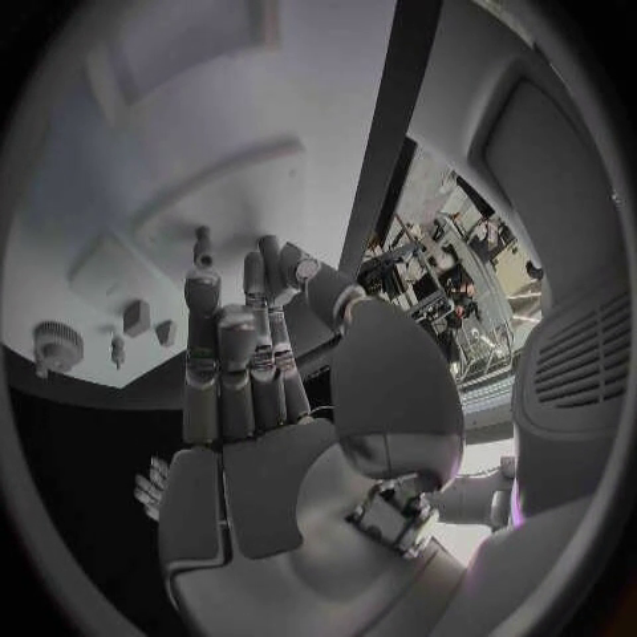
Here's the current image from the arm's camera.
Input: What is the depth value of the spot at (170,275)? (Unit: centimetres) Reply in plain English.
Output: The distance between the lens and the spot at (170,275) is 11.0 centimetres.
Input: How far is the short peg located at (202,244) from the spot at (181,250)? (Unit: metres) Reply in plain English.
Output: Straight-line distance, the short peg located at (202,244) to the spot at (181,250): 0.030 metres.
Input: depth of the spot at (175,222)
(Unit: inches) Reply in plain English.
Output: The z-distance from the camera to the spot at (175,222) is 3.3 inches.
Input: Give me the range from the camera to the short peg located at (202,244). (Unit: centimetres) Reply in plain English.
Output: The camera sees the short peg located at (202,244) at a depth of 8.8 centimetres.
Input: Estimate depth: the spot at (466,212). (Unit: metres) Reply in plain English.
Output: The camera is separated from the spot at (466,212) by 2.014 metres.
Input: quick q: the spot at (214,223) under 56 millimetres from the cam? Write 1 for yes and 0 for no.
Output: 0
